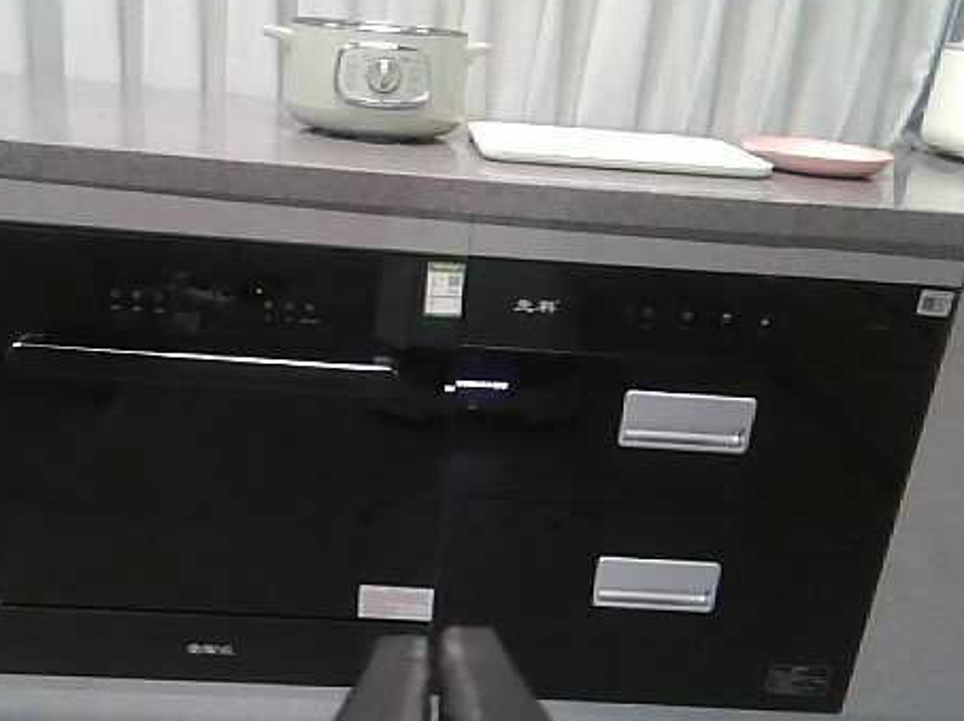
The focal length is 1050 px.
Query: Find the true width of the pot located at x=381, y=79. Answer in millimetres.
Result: roughly 130 mm
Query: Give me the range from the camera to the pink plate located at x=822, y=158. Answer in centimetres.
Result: Approximately 136 cm.
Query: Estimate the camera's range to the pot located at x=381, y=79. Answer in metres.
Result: It's roughly 1.31 m from the lens.
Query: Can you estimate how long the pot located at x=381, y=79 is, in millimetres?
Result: Somewhere around 235 mm.
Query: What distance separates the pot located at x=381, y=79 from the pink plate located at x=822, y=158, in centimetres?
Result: Around 57 cm, point to point.
